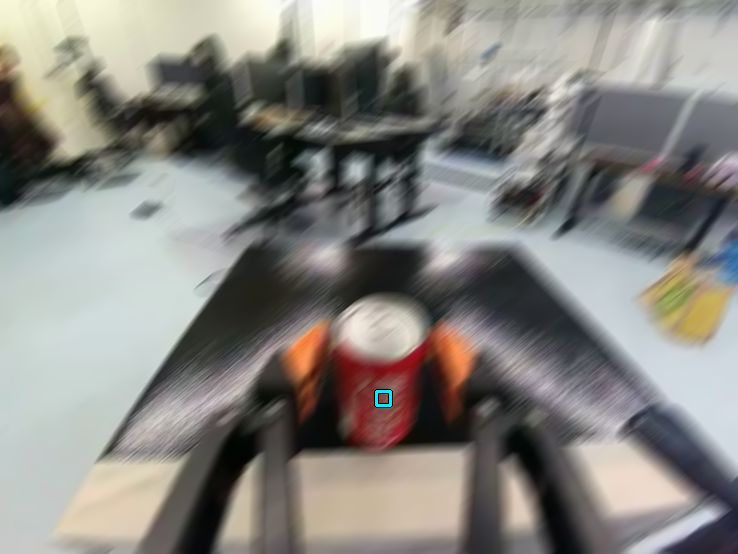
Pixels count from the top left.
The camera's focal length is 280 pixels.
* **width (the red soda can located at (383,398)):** 5.1 cm
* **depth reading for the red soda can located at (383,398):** 16.5 cm
